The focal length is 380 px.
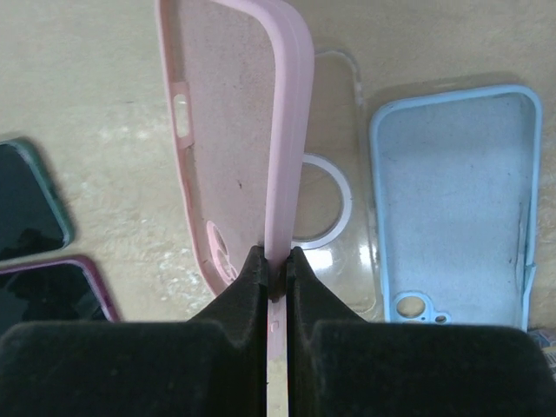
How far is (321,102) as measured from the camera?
0.19 meters

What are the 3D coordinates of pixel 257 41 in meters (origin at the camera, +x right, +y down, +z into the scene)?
(-0.006, -0.046, 0.104)

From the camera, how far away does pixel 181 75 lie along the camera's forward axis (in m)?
0.15

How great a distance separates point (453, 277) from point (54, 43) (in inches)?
9.77

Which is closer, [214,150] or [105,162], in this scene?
[214,150]

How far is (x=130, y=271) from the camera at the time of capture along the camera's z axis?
9.54 inches

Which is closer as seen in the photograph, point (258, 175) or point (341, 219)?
point (258, 175)

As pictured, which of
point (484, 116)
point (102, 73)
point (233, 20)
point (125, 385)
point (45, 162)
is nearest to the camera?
point (125, 385)

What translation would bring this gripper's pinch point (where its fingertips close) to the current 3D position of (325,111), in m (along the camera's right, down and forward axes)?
(0.024, -0.066, 0.040)

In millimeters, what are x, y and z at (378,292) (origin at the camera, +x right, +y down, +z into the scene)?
(59, 49, 219)

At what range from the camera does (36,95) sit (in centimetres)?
21.0

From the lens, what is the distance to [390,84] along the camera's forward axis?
181 mm

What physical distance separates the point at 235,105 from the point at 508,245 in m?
0.16

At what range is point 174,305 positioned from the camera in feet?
0.81

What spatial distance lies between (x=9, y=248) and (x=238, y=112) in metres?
0.21

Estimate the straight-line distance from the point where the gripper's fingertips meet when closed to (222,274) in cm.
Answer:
5.6

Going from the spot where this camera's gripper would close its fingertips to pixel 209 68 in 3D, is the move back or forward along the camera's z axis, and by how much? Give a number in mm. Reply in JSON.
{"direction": "back", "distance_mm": 19}

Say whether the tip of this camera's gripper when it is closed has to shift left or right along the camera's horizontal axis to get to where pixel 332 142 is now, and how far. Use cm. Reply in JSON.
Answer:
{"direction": "right", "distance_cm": 2.8}

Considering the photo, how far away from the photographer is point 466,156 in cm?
18.4

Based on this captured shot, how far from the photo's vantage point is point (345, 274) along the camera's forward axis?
0.719 ft

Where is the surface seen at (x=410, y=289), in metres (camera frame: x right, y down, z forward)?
(0.075, 0.046, 0.212)

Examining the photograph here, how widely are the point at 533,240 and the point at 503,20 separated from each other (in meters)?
0.11

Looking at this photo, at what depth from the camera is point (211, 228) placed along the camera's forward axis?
0.18 metres

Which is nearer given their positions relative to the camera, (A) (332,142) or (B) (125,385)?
(B) (125,385)

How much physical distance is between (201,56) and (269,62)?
4.0 centimetres

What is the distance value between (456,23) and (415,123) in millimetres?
46

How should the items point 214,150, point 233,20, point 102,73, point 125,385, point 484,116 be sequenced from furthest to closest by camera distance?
point 102,73 > point 484,116 > point 214,150 > point 233,20 > point 125,385
